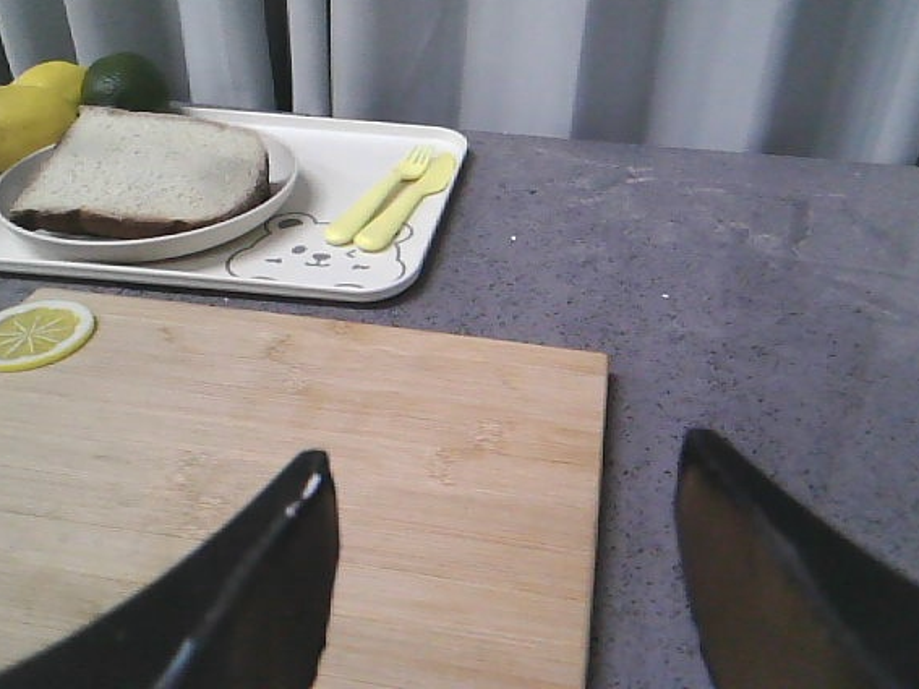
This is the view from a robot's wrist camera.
(1) Toward the cutting board at pixel (x=125, y=446) in the image: is the lemon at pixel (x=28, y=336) moved up or down?
Solution: down
(2) are your jaws left of the cutting board at pixel (x=125, y=446)?
Solution: No.
(3) Need to move the gripper away from the lemon — which way sideways should it go?
Solution: right
(4) After the gripper moves 30 cm in its pointing direction, are the fingertips beyond the point level with the cutting board at pixel (x=125, y=446)?
Solution: Yes.
